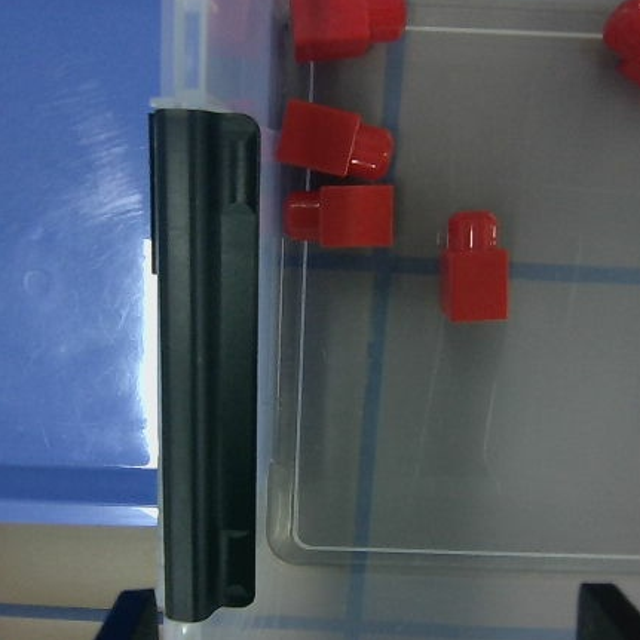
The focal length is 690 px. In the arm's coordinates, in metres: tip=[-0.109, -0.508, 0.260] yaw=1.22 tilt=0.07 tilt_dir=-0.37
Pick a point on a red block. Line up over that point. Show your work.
Red block: pixel (475, 270)
Spot straight below the gripper: (333, 375)
Error right in the picture ≈ 0.074 m
Error up in the picture ≈ 0.062 m
Picture right, in the arm's axes = (cos(yaw), sin(yaw)) = (cos(1.22), sin(1.22)) = (0.344, 0.939)
Picture up, in the arm's axes = (-sin(yaw), cos(yaw)) = (-0.939, 0.344)
Move = error right · picture right + error up · picture up = 0.074 · (0.344, 0.939) + 0.062 · (-0.939, 0.344) = (-0.033, 0.091) m
New position = tip + move = (-0.109, -0.508) + (-0.033, 0.091) = (-0.142, -0.417) m
Length of the move = √((-0.033)² + 0.091²) = 0.097 m
Lined up before moving (within 0.02 m)? 0.097 ≥ 0.02, so no
